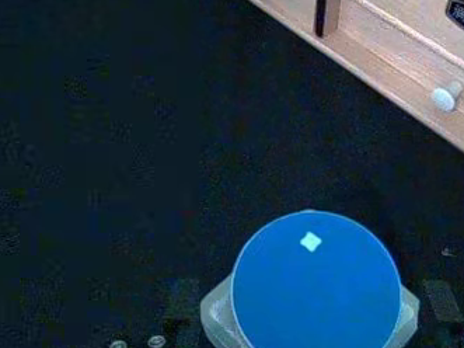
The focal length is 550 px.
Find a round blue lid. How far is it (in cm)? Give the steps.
Position in the image: (314, 278)
Opposite edges: (232, 293), (400, 293)
Size in the image = 400 − 232 = 168 px
Actual size ≈ 5.2 cm
Distance = focal length × actual size / size in the image = 550 × 5.2 / 168 = 17.0 cm
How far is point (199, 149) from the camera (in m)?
0.270
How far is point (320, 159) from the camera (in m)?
0.267
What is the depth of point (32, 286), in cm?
22.9
